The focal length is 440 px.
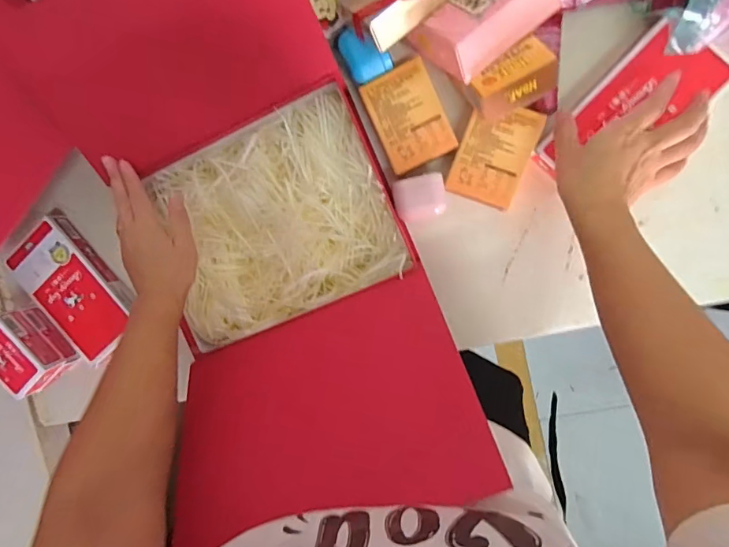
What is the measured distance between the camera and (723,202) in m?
0.482

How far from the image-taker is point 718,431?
0.924 ft

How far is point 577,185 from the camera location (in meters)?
0.386

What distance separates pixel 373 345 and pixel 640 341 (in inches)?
8.11

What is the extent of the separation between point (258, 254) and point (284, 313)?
2.88 inches

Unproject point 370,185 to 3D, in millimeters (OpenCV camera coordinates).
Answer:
(4, -86, 432)

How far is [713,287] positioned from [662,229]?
75 mm

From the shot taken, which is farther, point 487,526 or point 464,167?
point 464,167

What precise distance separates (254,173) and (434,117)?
19.7 centimetres

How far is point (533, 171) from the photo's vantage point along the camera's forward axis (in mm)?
490

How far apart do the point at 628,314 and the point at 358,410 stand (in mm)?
224

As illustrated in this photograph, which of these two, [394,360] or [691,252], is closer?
[394,360]

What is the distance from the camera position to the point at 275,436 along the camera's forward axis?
38.4cm

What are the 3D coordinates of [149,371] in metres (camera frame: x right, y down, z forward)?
(-0.187, 0.085, 0.373)

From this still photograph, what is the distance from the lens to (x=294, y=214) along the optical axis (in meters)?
0.466

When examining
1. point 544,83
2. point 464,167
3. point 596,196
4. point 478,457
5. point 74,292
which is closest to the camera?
point 478,457

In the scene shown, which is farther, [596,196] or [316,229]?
[316,229]

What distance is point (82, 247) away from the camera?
0.531 metres

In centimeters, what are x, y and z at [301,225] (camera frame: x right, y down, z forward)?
(-6.7, -5.1, 46.2)

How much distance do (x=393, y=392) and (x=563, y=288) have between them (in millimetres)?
250

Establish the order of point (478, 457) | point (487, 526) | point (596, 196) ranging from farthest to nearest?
point (596, 196)
point (478, 457)
point (487, 526)

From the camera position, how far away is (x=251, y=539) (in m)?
0.310

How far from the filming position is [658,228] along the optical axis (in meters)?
0.485
